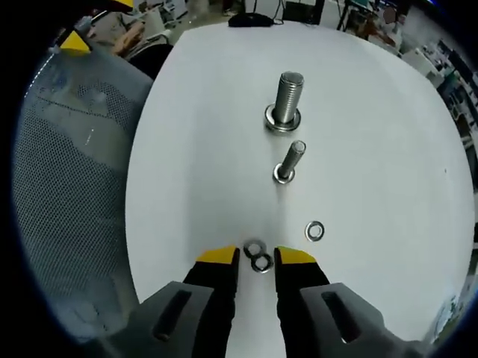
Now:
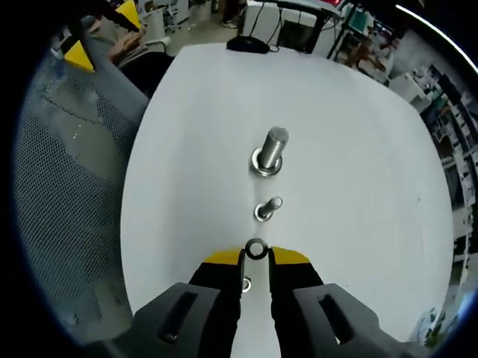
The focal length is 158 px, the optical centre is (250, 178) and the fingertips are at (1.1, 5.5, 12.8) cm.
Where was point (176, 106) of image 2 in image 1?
[181, 79]
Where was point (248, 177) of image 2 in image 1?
[263, 136]
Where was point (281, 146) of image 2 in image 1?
[298, 91]
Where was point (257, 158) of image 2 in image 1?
[272, 114]
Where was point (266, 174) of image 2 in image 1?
[284, 129]
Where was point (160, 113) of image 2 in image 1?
[166, 90]
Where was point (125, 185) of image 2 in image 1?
[130, 165]
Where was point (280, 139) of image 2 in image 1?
[295, 82]
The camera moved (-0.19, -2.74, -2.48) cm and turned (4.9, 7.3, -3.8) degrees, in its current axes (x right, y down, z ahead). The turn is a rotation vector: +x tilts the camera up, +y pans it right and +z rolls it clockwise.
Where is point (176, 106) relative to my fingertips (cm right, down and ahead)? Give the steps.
Same point in image 1: (181, 79)
Lens distortion: too large to triangulate
Depth by eye ≈ 21.8 cm
Right of the camera ≈ -12.1 cm
Down from the camera ≈ -11.8 cm
Offset = (right, down, depth) - fingertips = (-12.1, -11.8, 21.8) - (1.1, 5.5, 12.8) = (-13.2, -17.3, 9.0) cm
Between the fingers? no
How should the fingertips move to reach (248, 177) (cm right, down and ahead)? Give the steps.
Same point in image 1: (263, 136)
Lens distortion: small
Without the rotation = (263, 136) rotated by (-4.9, -7.3, 3.8) degrees = (245, 151)
Disparity in y = 151 - 177 = -26 px
Pixels from centre = 151 - 178 = -27 px
Depth = (focal length · move down - pixels from centre · move ahead) / disparity = (158 · (-2.74) - (-27) · (-2.48)) / (-26) = (-432.92 - 66.96) / (-26) = -499.88 / (-26) = 19.2 cm
Right of the camera = (x - centre x) · depth / focal length = (248 - 250) · 19.2 / 158 = -0.2 cm
Down from the camera = (y - centre y) · depth / focal length = (177 - 178) · 19.2 / 158 = -0.1 cm
Offset = (right, down, depth) - fingertips = (-0.2, -0.1, 19.2) - (1.1, 5.5, 12.8) = (-1.3, -5.6, 6.4) cm
Between the fingers? no
